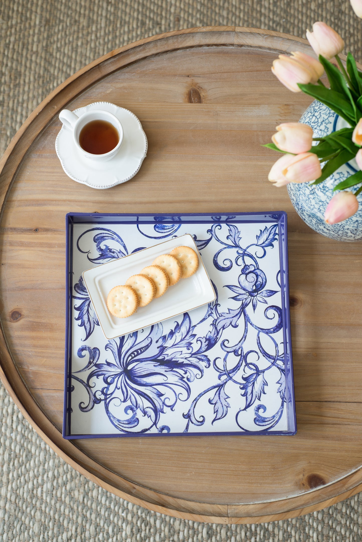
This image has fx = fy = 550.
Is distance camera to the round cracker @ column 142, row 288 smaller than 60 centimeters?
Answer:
No
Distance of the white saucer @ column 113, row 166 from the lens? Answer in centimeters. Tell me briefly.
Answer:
Close to 88 centimeters.
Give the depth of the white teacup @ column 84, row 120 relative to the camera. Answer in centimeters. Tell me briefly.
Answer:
Its depth is about 85 centimeters.
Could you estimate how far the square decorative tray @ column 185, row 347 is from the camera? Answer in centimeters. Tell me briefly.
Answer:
The depth is 86 centimeters.
